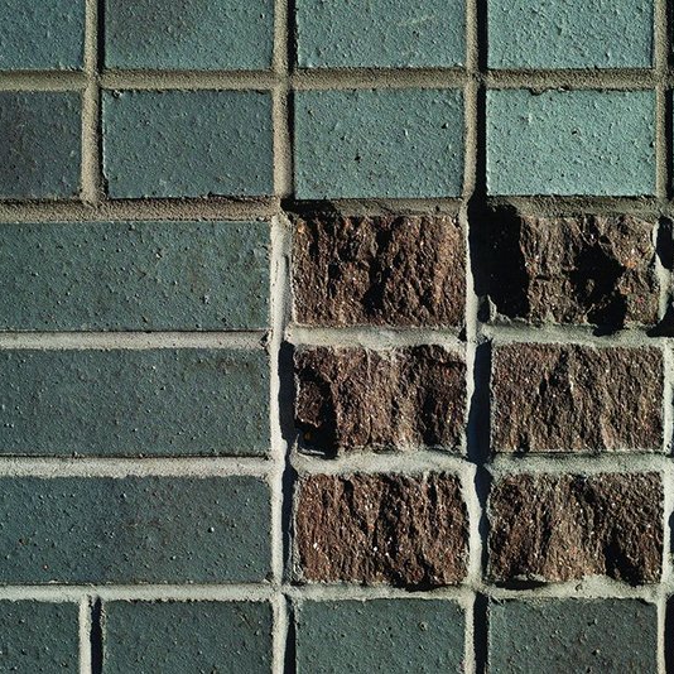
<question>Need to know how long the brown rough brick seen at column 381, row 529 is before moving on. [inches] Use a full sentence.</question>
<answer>The actual length of the brown rough brick seen at column 381, row 529 is close to 3.7 inches.</answer>
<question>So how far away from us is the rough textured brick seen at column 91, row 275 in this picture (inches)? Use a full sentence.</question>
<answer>The rough textured brick seen at column 91, row 275 appears at a camera distance of 27.6 inches.</answer>
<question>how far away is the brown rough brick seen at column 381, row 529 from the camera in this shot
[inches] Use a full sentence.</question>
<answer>The camera sees the brown rough brick seen at column 381, row 529 at a depth of 27.6 inches.</answer>
